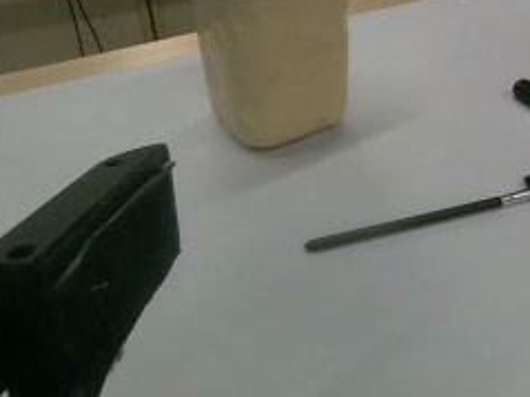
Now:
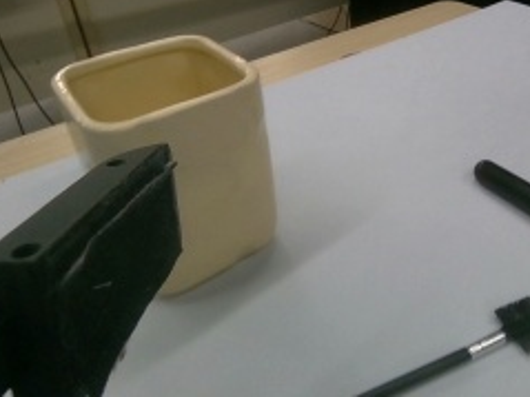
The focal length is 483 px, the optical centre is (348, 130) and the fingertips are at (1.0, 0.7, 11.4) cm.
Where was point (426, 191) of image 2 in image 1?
[470, 100]
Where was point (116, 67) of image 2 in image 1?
out of view
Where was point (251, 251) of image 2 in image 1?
[326, 126]
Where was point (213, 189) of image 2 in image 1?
[306, 61]
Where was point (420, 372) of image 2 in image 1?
[462, 208]
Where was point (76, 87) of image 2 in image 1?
out of view
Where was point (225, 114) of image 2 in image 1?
out of view
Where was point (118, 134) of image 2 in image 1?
out of view
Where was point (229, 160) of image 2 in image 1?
[320, 38]
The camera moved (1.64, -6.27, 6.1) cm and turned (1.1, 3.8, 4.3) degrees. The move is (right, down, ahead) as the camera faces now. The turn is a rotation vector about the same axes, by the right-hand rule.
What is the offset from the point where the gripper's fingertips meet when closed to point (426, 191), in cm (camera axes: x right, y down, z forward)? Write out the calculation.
Same point in image 1: (470, 100)
Lens distortion: small
Without the rotation = (470, 100) rotated by (-1.1, -3.8, -4.3) degrees = (434, 102)
Disparity in y = 102 - 191 = -89 px
Pixels from centre = 102 - 130 = -28 px
Depth = (focal length * move down - pixels from centre * move ahead) / disparity = (483 * (-6.27) - (-28) * 6.1) / (-89) = (-3028.41 - (-170.8)) / (-89) = -2857.61 / (-89) = 32.1 cm
Right of the camera = (x - centre x) * depth / focal length = (426 - 348) * 32.1 / 483 = 5.2 cm
Down from the camera = (y - centre y) * depth / focal length = (191 - 130) * 32.1 / 483 = 4.1 cm
Offset = (right, down, depth) - fingertips = (5.2, 4.1, 32.1) - (1.0, 0.7, 11.4) = (4.2, 3.4, 20.7) cm
Between the fingers? no
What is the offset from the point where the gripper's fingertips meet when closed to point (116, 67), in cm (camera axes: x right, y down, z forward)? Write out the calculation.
Same point in image 1: out of view, so can't triangulate
Depth by eye ≈ 25.4 cm
Right of the camera = (x - centre x) * depth / focal length = (116 - 348) * 25.4 / 483 = -12.2 cm
Down from the camera = (y - centre y) * depth / focal length = (67 - 130) * 25.4 / 483 = -3.3 cm
Offset = (right, down, depth) - fingertips = (-12.2, -3.3, 25.4) - (1.0, 0.7, 11.4) = (-13.2, -4.0, 14.0) cm
Between the fingers? no
